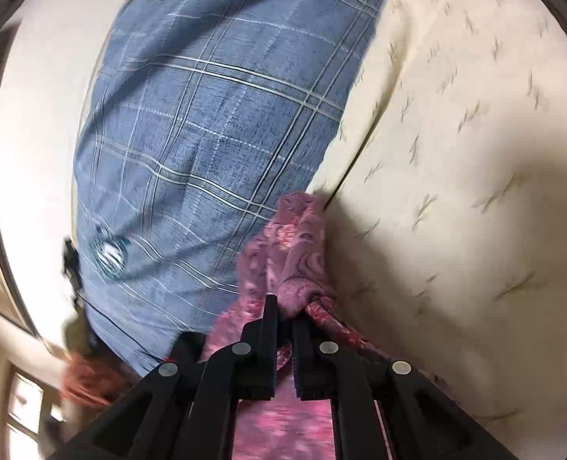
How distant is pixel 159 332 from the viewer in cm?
45.6

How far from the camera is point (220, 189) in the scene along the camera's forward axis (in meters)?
0.29

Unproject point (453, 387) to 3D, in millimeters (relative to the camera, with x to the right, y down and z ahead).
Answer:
(77, 69, 68)

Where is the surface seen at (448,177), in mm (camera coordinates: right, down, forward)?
(95, -31, 112)

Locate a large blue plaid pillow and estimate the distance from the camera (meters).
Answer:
(206, 136), 0.263 meters

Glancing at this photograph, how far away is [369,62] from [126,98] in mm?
328

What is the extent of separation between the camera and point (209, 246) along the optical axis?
334 millimetres

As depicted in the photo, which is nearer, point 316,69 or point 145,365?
point 316,69

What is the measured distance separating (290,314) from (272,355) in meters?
0.03

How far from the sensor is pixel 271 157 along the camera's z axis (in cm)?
26.7

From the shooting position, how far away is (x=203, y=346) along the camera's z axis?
1.356ft

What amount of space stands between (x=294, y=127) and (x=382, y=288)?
19.2 cm

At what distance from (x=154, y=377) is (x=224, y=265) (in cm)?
28.7

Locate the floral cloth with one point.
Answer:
(295, 252)

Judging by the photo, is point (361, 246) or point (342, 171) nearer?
point (361, 246)

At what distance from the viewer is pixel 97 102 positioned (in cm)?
25.5

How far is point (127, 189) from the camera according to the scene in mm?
316

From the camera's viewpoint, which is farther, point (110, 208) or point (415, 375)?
point (110, 208)

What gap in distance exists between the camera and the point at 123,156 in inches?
11.63
